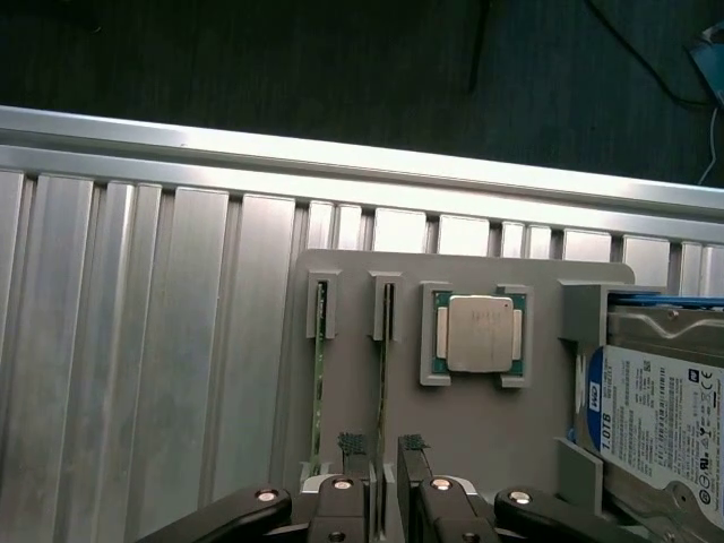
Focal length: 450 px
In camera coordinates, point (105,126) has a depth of 262 mm.
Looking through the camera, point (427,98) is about 1128 mm away.
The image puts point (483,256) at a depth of 269 mm.
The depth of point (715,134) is 1197 mm.
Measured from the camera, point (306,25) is 1108 mm away.
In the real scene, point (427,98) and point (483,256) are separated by 969 mm, point to point.
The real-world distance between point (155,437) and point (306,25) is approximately 1115 mm.
